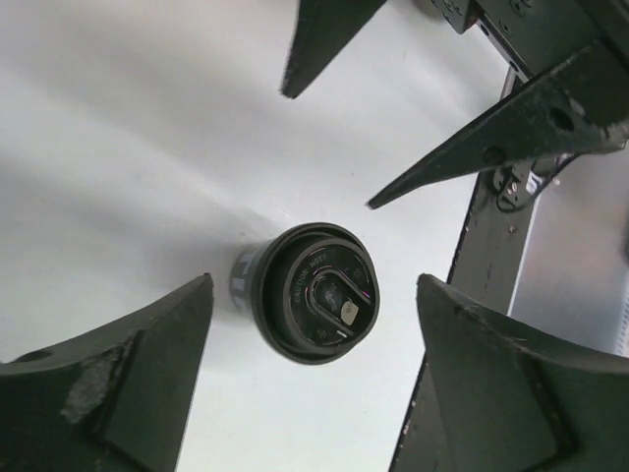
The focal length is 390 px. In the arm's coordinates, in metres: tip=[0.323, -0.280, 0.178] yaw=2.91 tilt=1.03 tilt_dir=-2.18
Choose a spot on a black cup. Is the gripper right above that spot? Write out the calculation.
Black cup: at (307, 284)
Where the gripper would land: (201, 271)
Error right in the picture ≈ 0.036 m
Error up in the picture ≈ -0.005 m
Picture right, in the arm's axes = (cos(yaw), sin(yaw)) = (cos(2.91), sin(2.91)) = (-0.973, 0.230)
Picture up, in the arm's axes = (-sin(yaw), cos(yaw)) = (-0.230, -0.973)
Move = error right × picture right + error up × picture up = 0.036 × (-0.973, 0.230) + (-0.005) × (-0.230, -0.973) = (-0.034, 0.013) m
New position = tip + move = (0.323, -0.280) + (-0.034, 0.013) = (0.289, -0.267) m
Distance to move = √((-0.034)² + 0.013²) = 0.036 m
Lined up (within 0.02 m)? 0.036 ≥ 0.02, so no
